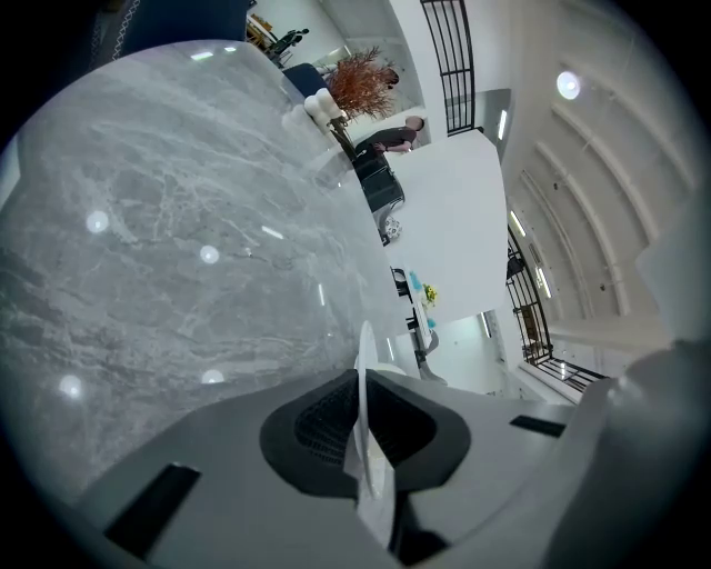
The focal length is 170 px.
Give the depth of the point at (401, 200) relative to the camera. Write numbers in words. Ten feet
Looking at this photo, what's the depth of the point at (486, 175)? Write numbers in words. Eight feet
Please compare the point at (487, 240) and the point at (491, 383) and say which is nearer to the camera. The point at (487, 240)
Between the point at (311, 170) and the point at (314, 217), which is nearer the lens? The point at (314, 217)
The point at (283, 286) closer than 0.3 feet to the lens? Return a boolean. False
